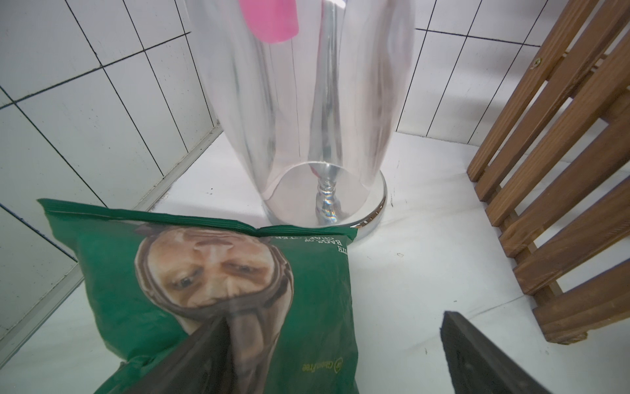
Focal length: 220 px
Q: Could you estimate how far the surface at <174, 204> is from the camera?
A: I'd say 24.2 cm.
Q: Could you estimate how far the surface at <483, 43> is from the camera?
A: I'd say 29.2 cm.
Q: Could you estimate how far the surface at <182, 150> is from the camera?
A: I'd say 35.5 cm.
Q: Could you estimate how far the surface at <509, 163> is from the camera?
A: I'd say 24.8 cm.
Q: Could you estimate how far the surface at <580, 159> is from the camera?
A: I'd say 17.4 cm.
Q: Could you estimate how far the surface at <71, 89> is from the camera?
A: I'd say 21.6 cm.
